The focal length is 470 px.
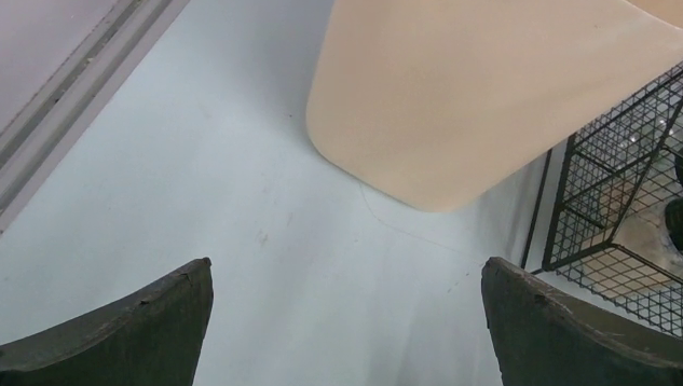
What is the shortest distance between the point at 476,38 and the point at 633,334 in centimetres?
19.9

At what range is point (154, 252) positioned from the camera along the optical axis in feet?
1.19

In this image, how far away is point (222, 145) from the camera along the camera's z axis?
1.367 ft

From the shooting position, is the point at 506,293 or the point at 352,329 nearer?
the point at 506,293

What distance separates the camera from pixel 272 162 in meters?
0.42

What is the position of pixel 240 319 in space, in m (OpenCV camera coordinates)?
(-0.079, 0.099, 0.357)

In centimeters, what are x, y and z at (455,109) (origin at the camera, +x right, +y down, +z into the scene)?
(7.4, -5.4, 30.0)

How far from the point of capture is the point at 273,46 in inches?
18.81

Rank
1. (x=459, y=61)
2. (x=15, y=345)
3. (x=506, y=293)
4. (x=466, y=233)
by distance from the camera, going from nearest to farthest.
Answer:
(x=15, y=345) < (x=506, y=293) < (x=459, y=61) < (x=466, y=233)

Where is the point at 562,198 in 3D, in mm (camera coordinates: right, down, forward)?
(214, 6, 443)

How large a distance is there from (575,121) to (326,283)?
0.22 meters

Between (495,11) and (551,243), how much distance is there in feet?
0.84

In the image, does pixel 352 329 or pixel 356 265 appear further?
pixel 356 265

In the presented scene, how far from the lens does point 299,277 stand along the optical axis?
1.260ft

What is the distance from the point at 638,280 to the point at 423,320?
7.15 inches

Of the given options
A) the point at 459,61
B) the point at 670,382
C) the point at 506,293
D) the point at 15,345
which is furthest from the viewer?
the point at 459,61

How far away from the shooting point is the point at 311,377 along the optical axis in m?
0.35

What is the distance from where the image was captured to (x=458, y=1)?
0.779 ft

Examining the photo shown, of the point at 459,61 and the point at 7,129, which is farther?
the point at 7,129

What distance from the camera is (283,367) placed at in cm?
35.1

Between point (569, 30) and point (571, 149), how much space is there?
0.952 ft

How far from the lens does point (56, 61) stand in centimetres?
43.2

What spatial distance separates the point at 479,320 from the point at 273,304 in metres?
0.19
